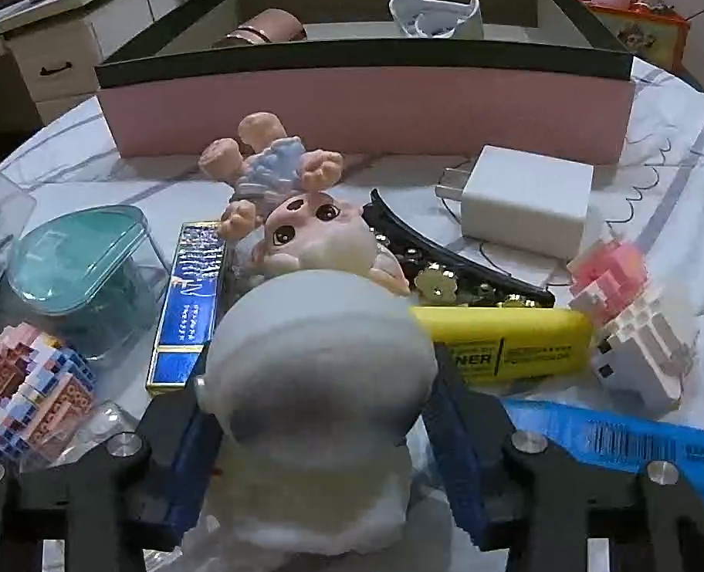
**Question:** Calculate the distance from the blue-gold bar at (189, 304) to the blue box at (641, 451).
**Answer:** Approx. 14.1 cm

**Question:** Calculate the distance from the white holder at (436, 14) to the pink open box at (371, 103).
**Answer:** Approx. 9.1 cm

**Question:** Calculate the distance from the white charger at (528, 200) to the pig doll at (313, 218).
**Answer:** Approx. 7.7 cm

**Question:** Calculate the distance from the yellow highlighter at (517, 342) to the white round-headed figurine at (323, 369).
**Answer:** Approx. 6.6 cm

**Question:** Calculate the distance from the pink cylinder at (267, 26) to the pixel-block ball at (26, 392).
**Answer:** Approx. 23.5 cm

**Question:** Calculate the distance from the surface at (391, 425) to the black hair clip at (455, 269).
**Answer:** Approx. 7.4 cm

